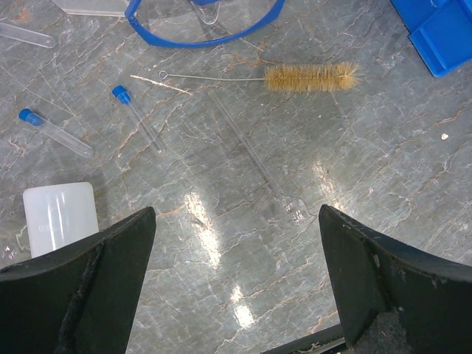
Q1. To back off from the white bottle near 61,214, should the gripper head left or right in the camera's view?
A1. Right.

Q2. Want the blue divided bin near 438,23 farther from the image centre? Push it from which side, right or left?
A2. Left.

